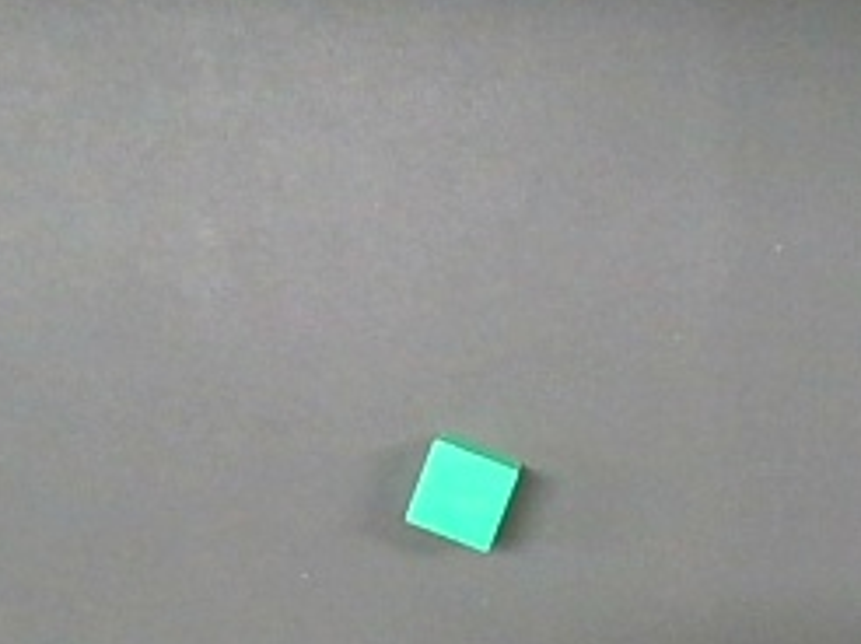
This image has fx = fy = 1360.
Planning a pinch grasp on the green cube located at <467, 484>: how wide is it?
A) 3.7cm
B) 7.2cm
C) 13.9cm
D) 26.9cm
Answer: A)
